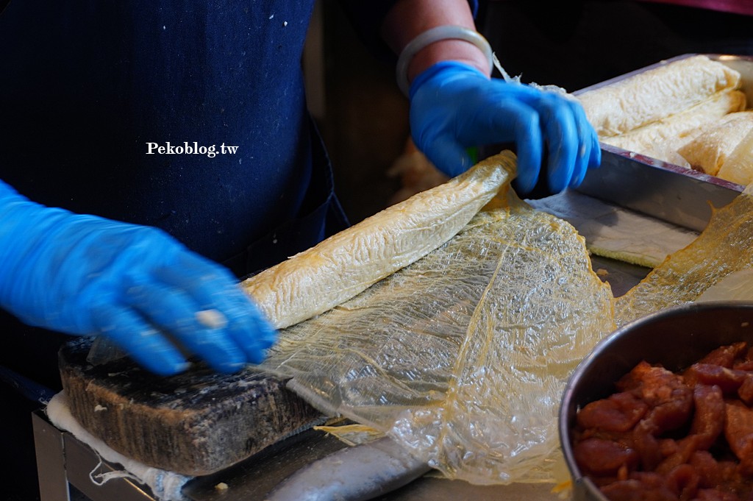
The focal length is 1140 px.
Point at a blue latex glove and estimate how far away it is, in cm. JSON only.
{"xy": [499, 120], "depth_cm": 87.4}
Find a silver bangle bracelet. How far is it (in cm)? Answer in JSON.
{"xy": [433, 38], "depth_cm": 97.8}
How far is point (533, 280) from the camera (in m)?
0.780
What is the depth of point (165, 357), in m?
0.662
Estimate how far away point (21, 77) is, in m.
0.786
